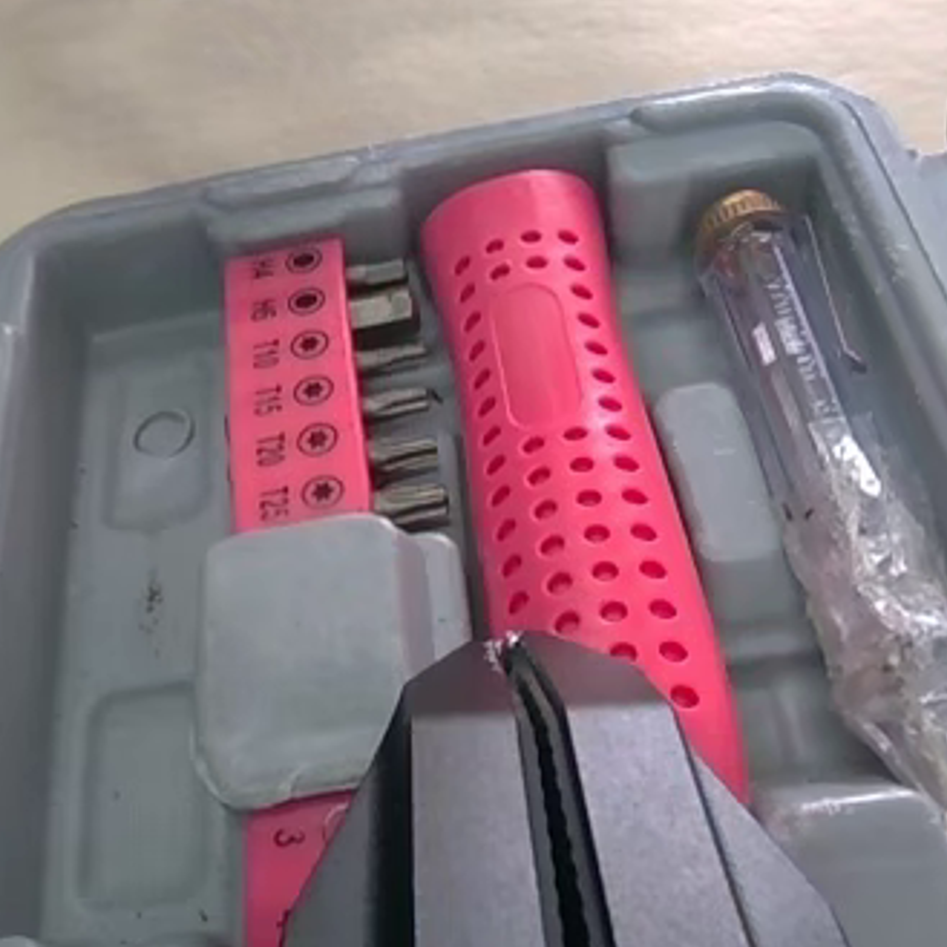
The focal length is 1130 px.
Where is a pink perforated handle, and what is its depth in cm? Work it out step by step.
Location: (580, 536)
Opposite edges: (475, 527), (666, 474)
Apparent span = sqrt((666 - 475)**2 + (527 - 474)**2) = 198 px
Real span ~ 2.2 cm
Depth = focal length * real span / apparent span = 1130 * 2.2 / 198 = 12.6 cm
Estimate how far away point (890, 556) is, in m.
0.118
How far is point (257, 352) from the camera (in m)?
0.145
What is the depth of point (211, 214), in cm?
15.7
